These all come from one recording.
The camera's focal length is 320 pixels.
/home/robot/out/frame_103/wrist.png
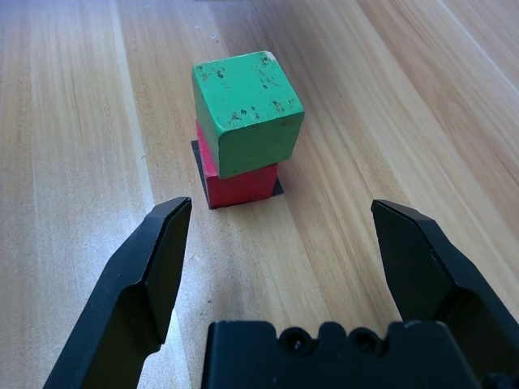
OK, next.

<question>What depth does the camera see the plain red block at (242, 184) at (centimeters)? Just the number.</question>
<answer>18.1</answer>
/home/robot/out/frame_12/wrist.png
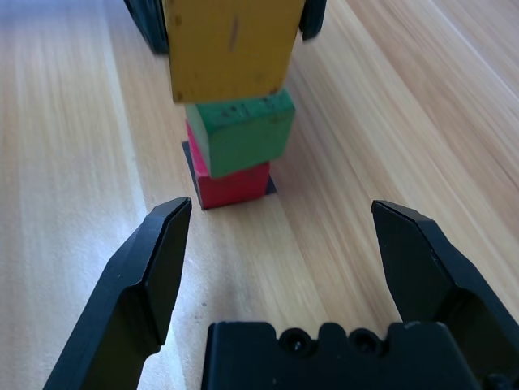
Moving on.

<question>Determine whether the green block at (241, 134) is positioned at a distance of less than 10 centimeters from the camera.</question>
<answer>no</answer>
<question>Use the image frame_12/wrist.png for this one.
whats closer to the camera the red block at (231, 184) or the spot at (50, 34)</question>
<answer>red block at (231, 184)</answer>
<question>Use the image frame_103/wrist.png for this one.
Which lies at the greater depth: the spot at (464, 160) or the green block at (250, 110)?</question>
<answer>spot at (464, 160)</answer>
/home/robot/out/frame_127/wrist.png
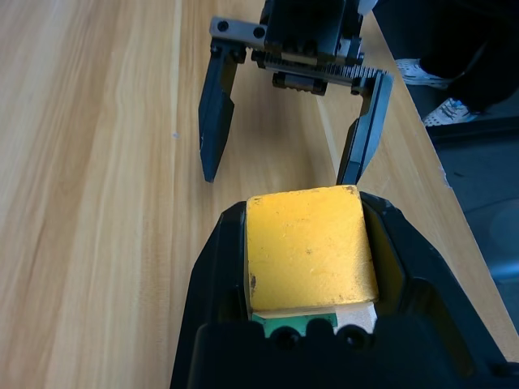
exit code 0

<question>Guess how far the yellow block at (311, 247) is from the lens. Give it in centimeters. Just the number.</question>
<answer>10.9</answer>
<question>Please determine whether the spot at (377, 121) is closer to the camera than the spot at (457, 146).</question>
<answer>yes</answer>
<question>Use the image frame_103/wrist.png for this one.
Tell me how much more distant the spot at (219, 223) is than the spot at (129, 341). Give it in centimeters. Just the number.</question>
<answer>11.7</answer>
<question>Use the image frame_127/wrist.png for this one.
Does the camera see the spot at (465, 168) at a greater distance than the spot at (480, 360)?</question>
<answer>yes</answer>
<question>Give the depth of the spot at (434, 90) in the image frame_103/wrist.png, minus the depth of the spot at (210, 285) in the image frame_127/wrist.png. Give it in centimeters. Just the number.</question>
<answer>17.6</answer>
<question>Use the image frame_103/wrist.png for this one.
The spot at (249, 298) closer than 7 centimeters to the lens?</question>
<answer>no</answer>
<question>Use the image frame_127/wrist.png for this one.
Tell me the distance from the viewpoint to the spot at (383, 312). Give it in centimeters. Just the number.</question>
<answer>9.6</answer>
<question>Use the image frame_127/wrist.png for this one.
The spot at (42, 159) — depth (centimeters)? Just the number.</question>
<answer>29.3</answer>
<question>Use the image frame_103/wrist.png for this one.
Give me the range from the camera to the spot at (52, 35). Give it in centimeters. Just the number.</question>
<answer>25.5</answer>
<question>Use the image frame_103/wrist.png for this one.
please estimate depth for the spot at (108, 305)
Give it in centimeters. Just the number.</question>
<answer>7.2</answer>
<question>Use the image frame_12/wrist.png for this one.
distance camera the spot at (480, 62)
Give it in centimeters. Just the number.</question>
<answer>28.1</answer>
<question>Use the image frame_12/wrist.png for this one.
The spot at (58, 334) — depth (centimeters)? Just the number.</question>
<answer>15.8</answer>
